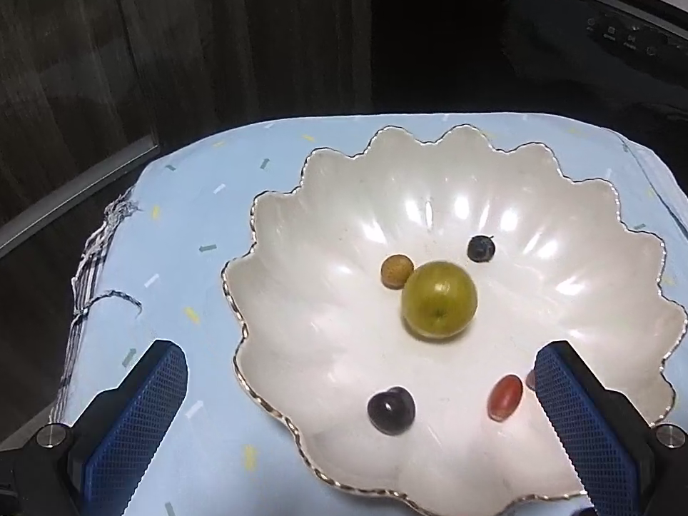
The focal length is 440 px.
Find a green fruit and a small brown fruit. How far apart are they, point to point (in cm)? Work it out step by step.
Green fruit: at (439, 302), depth ≈ 25.5 cm
Small brown fruit: at (396, 270), depth ≈ 29.7 cm
Offset across the image ≈ 2.7 cm
Depth offset = 29.7 - 25.5 = 4.2 cm
Total distance = √(offset across the image² + depth offset²) = √(2.7² + 4.2²) = 5.0 cm
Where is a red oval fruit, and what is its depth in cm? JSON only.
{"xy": [505, 397], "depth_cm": 23.2}
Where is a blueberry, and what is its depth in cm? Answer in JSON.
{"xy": [482, 248], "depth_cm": 31.6}
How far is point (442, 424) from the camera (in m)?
0.236
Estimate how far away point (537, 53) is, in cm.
51.7
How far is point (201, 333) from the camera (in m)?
0.284
